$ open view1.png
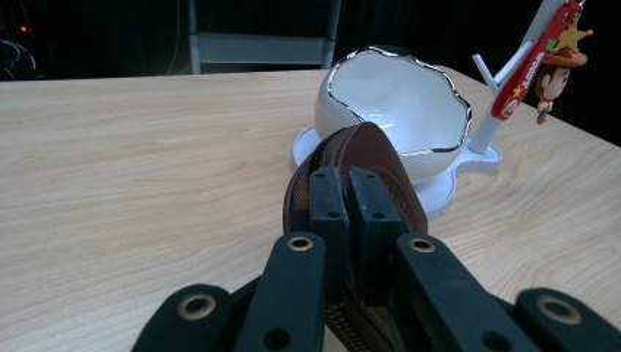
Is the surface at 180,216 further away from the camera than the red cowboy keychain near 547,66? no
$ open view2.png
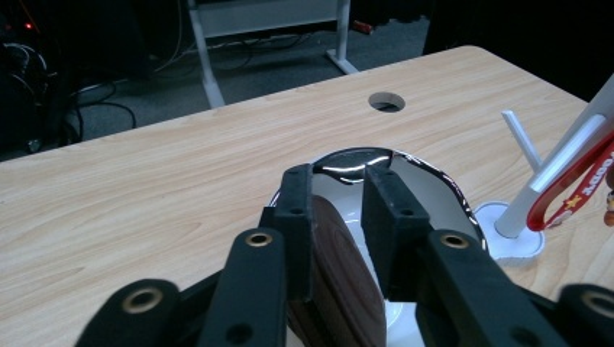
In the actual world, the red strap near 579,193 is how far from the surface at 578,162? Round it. about 2 centimeters
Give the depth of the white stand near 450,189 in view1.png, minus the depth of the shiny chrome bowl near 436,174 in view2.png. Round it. 12 centimeters
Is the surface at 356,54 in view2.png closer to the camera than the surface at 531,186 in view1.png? no
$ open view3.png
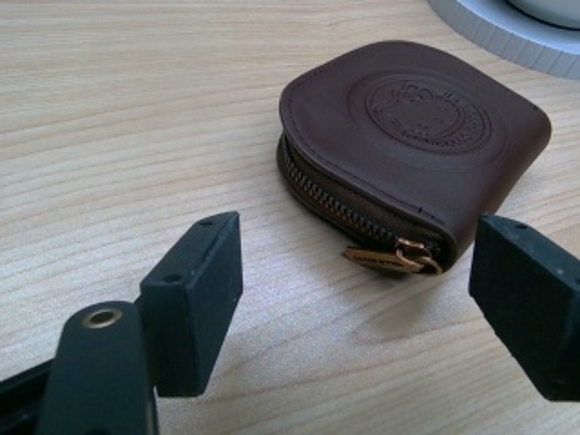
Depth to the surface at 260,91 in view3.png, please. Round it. about 19 centimeters
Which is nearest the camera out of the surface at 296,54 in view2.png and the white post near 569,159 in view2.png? the white post near 569,159 in view2.png
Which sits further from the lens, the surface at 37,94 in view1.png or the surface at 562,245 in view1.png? the surface at 37,94 in view1.png
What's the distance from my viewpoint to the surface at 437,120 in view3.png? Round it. about 14 centimeters
